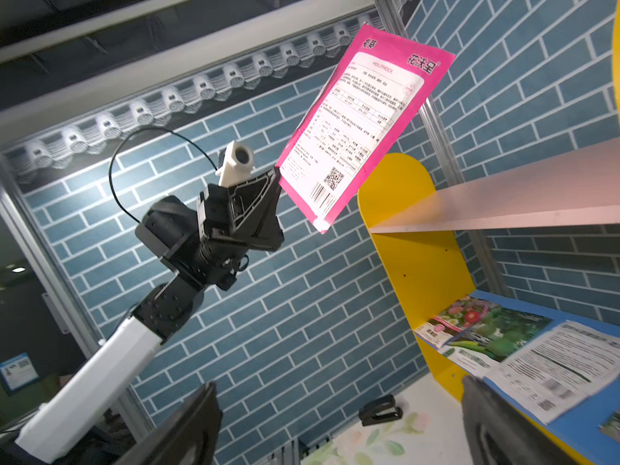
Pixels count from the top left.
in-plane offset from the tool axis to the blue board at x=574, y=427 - right by 28 centimeters and down by 23 centimeters
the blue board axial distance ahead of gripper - 12 centimeters
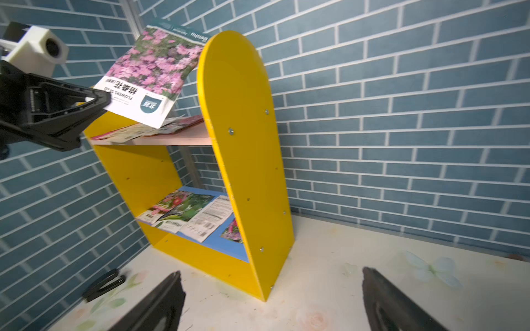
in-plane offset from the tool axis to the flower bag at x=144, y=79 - left by 18 centimeters and up by 8 centimeters
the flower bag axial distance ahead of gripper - 24 centimeters
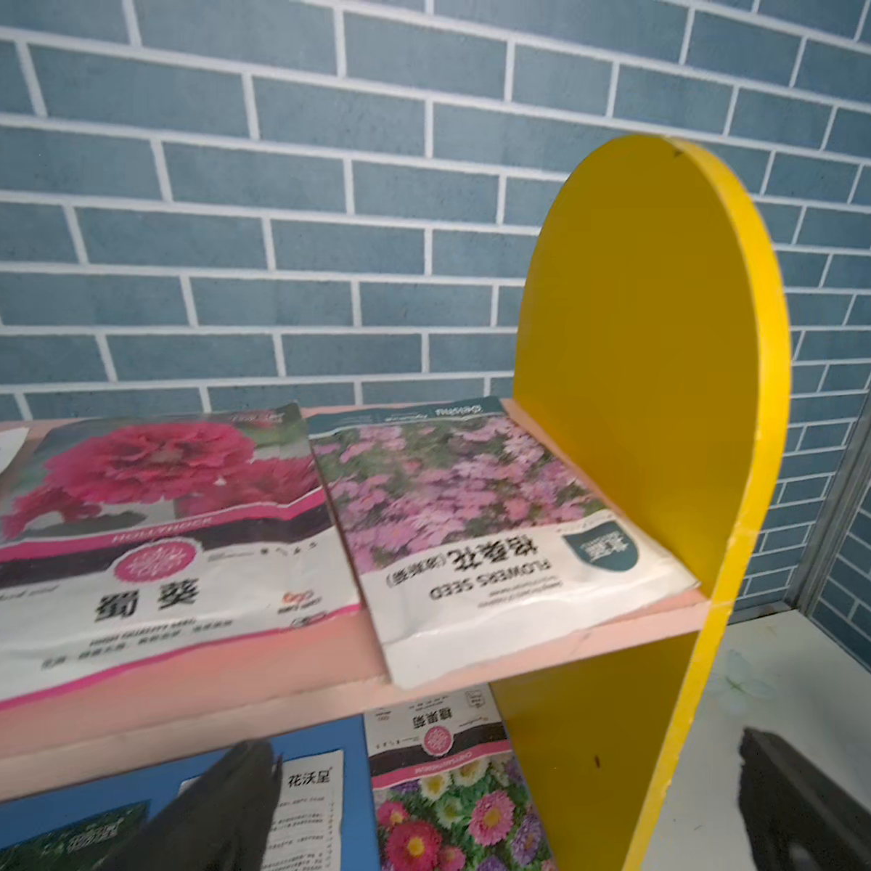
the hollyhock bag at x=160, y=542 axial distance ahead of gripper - 8 centimeters
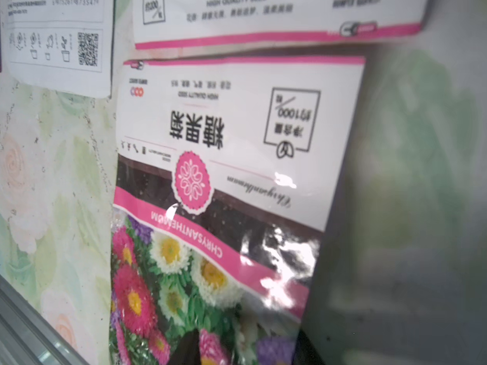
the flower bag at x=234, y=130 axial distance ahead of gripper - 3 centimeters
